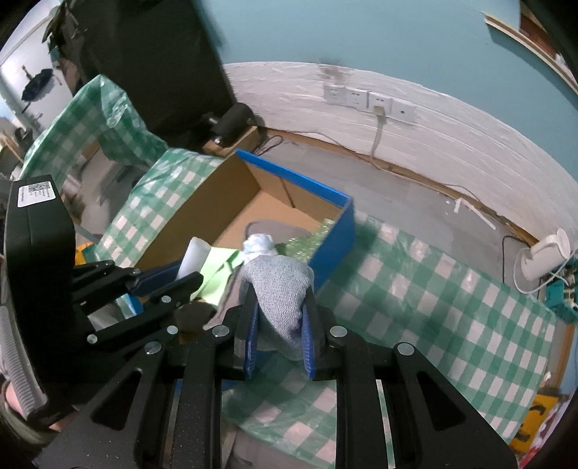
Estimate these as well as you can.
- how far away is the spot at (242, 140) from the spot at (267, 166)
Use centimeters. Tell me briefly.
- roughly 72.5 centimetres
- Please tell me whether the spot at (249, 154) or the spot at (163, 275) is farther from the camera. Tell me briefly.
- The spot at (249, 154) sits farther back.
- What's the range from the camera to the spot at (164, 137) in centimeters? Tell me briefly.
- It's about 77.7 centimetres away.
- Looking at this photo, what's the depth of the spot at (267, 166) in centimeters? Tell me briefly.
- Roughly 32.0 centimetres.
- Is the separation between the spot at (242, 140) and the camera under 61 centimetres?
- No.
